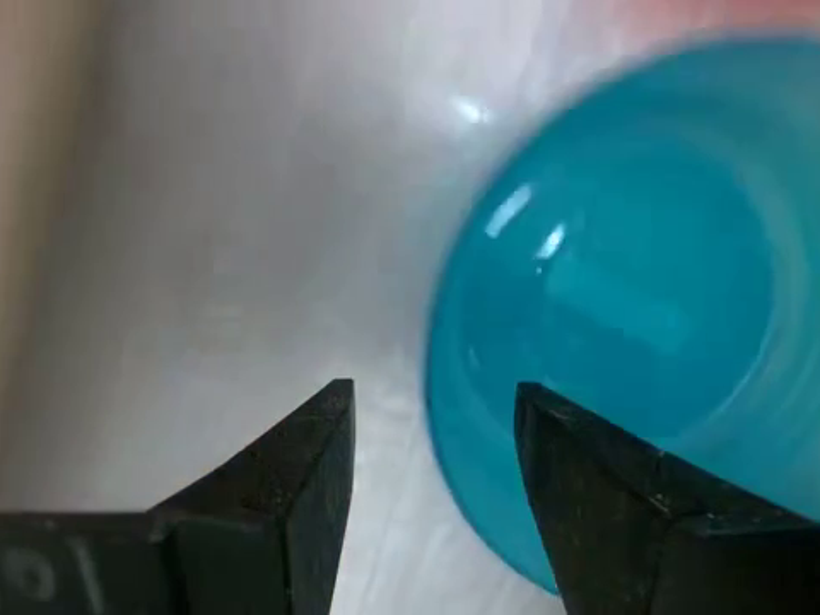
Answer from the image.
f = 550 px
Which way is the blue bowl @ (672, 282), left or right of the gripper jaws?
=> Right, that's it.
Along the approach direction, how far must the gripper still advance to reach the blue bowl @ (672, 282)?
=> Close to 0.048 metres.
